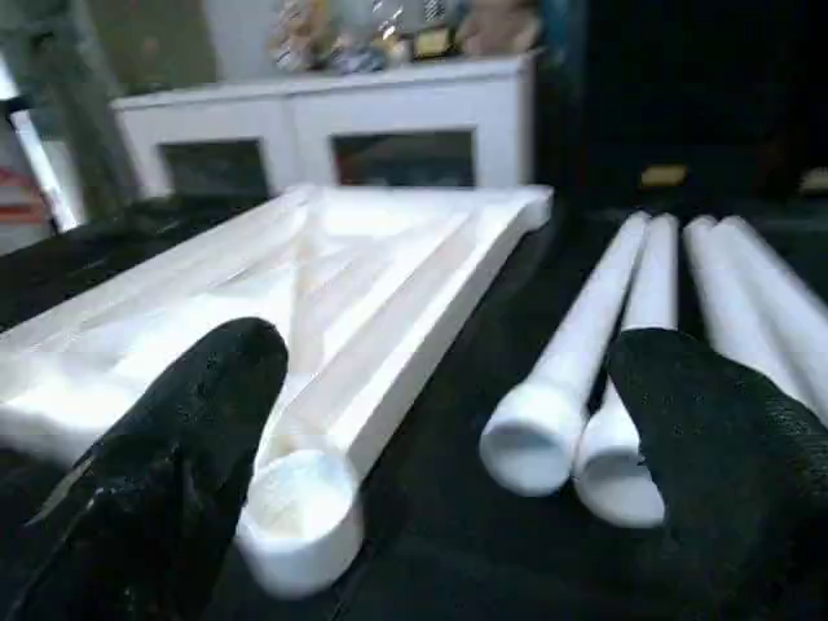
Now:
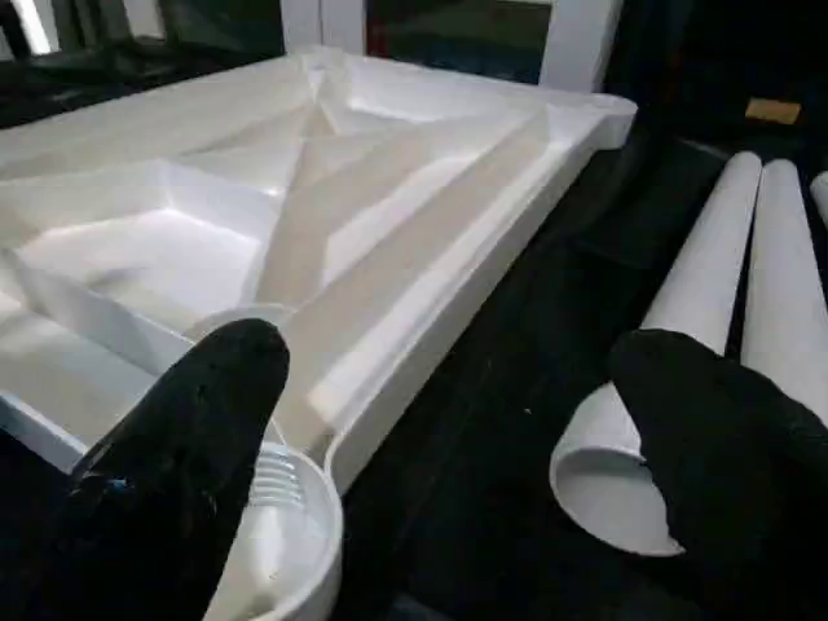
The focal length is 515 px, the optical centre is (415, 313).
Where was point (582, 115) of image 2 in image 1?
[508, 208]
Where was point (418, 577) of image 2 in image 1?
[408, 520]
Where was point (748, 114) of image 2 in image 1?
[644, 181]
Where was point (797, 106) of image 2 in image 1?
[683, 169]
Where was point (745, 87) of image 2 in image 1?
[641, 160]
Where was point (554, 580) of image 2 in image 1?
[491, 509]
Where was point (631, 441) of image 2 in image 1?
[520, 415]
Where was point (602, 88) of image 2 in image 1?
[528, 179]
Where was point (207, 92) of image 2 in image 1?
[222, 239]
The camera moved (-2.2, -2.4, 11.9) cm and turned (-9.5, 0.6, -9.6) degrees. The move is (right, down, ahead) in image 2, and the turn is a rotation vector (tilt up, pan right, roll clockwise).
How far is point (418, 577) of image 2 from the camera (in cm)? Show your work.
Same point in image 1: (408, 520)
Lens distortion: small
With the camera's turn undone = (408, 520) rotated by (9.5, -0.6, 9.6) degrees = (377, 422)
Disparity in y = 422 - 577 = -155 px
Pixels from centre = 422 - 313 = 109 px
Depth = (focal length * move down - pixels from centre * move ahead) / disparity = (515 * (-2.4) - 109 * 11.9) / (-155) = (-1236 - 1297.1) / (-155) = -2533.1 / (-155) = 16.3 cm
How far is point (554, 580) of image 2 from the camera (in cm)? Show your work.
Same point in image 1: (491, 509)
Lens distortion: small
With the camera's turn undone = (491, 509) rotated by (9.5, -0.6, 9.6) degrees = (457, 425)
Disparity in y = 425 - 580 = -155 px
Pixels from centre = 425 - 313 = 112 px
Depth = (focal length * move down - pixels from centre * move ahead) / disparity = (515 * (-2.4) - 112 * 11.9) / (-155) = (-1236 - 1332.8) / (-155) = -2568.8 / (-155) = 16.6 cm
